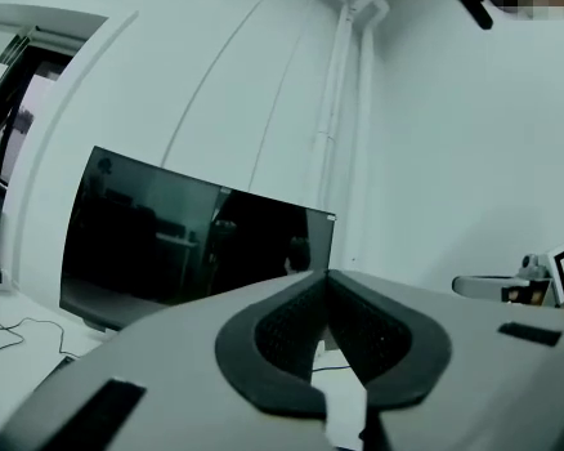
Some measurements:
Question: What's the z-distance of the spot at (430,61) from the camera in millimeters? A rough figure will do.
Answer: 643

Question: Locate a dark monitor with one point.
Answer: (187,241)

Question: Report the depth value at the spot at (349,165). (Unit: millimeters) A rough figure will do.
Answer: 842

